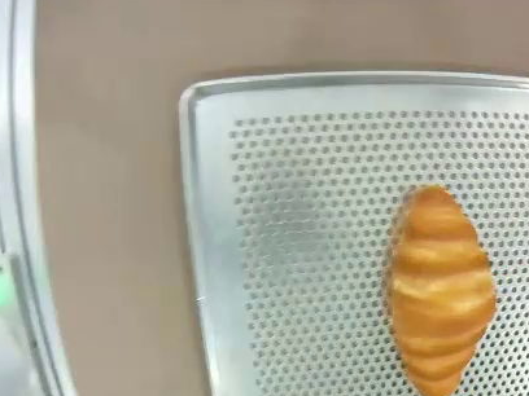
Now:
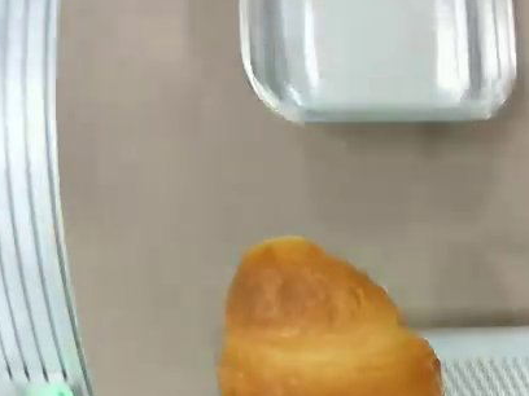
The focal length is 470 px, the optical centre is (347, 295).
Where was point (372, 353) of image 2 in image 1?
moved
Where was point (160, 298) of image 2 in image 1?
[113, 62]
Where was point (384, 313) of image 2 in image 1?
moved
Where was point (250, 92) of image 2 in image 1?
out of view
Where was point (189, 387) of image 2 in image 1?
[135, 155]
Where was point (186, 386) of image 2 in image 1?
[131, 155]
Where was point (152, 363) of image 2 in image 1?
[98, 134]
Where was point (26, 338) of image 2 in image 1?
out of view
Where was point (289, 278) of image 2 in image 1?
moved
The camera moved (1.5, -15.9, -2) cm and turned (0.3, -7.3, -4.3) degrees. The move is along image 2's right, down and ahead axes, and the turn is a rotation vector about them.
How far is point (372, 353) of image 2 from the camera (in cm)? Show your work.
Same point in image 1: it moved, so can't triangulate
Depth by eye ≈ 8.0 cm
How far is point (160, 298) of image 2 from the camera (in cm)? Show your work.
Same point in image 1: (113, 62)
Lens distortion: too large to triangulate
Depth by eye ≈ 28.6 cm
